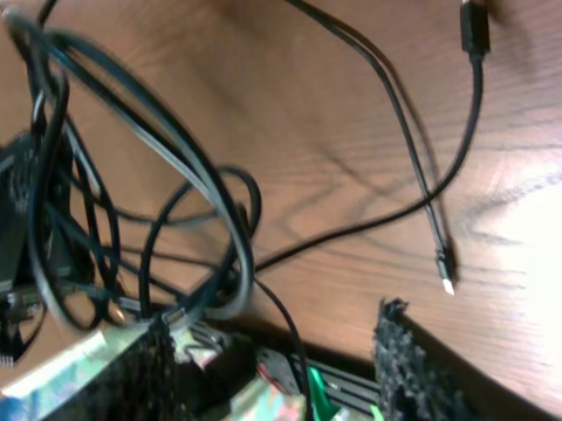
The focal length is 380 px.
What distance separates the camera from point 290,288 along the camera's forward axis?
0.456 metres

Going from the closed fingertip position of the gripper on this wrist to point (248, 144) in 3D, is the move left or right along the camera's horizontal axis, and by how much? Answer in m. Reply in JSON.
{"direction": "left", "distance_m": 0.029}

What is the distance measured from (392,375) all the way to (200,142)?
428mm

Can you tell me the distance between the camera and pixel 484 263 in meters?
0.276

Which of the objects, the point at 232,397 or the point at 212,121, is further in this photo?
the point at 232,397

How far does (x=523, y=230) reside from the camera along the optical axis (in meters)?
0.249

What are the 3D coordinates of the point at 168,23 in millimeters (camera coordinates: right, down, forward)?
(-127, -210, 417)

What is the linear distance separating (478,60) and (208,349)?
0.585m

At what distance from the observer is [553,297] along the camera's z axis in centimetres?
25.3

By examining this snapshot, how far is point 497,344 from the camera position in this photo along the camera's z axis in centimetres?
29.4

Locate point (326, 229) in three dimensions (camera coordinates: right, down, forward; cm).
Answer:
(4.3, 1.9, 37.4)

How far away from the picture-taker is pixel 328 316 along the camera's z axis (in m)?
0.426

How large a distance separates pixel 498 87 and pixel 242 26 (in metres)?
0.221

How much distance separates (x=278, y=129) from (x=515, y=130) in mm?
198

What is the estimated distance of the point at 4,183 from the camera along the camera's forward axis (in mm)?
174

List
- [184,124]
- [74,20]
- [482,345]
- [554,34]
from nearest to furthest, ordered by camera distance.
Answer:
[554,34], [482,345], [184,124], [74,20]

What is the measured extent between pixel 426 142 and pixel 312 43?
119 millimetres

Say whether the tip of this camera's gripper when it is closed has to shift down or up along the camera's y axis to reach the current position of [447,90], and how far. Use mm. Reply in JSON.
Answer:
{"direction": "up", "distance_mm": 111}

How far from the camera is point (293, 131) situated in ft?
1.158

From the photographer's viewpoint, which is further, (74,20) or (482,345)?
(74,20)

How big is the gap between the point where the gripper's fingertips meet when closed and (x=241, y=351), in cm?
47.7

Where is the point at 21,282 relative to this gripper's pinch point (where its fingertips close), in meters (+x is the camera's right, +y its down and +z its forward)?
(-0.129, 0.003, 0.093)

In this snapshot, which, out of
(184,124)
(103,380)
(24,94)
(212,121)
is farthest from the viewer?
(24,94)

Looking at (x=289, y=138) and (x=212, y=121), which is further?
(x=212, y=121)

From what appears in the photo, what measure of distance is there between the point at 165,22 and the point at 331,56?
23.1cm

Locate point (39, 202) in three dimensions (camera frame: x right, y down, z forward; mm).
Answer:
(-107, -3, 162)

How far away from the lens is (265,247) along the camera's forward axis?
459 mm
